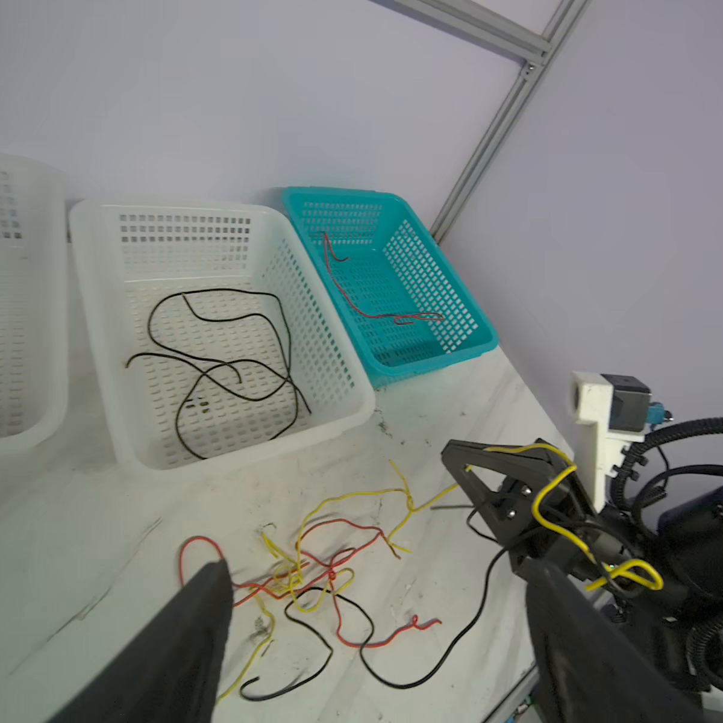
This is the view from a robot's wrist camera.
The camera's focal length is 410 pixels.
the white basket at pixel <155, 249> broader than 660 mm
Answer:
no
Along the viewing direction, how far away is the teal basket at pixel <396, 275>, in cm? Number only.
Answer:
80.2
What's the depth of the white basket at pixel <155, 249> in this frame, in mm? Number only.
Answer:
545
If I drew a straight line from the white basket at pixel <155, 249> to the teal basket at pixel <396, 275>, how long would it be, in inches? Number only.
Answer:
16.5
